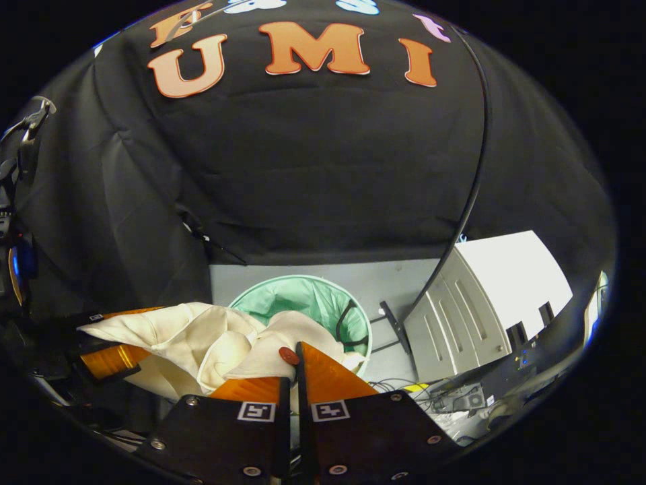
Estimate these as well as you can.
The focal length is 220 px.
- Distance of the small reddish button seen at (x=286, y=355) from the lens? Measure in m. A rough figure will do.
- 0.12m.
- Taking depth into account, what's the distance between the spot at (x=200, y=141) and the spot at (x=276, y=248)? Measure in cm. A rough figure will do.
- 67cm.
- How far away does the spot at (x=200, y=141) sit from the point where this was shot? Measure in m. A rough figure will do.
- 0.67m.
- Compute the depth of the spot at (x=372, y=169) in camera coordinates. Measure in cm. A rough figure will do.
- 82cm.
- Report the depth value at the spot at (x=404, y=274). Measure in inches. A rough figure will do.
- 41in.
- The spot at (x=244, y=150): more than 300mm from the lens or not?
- Yes.
